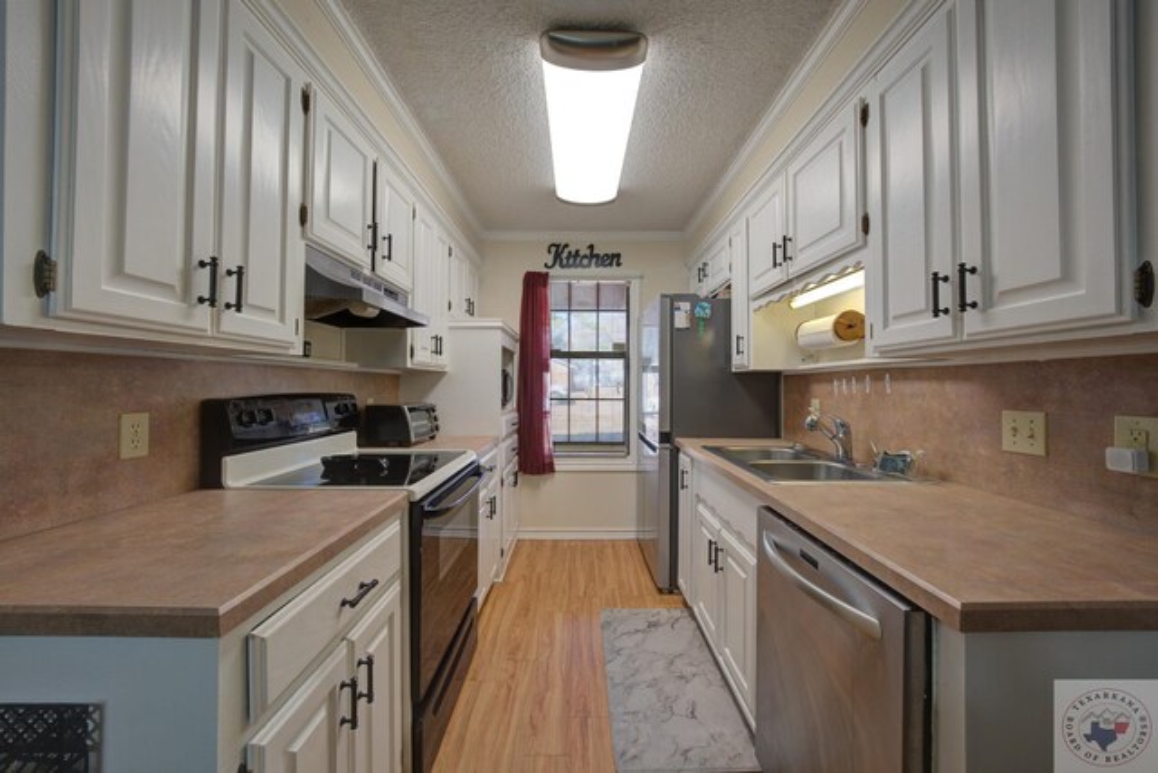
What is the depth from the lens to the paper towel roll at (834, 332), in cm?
201.4
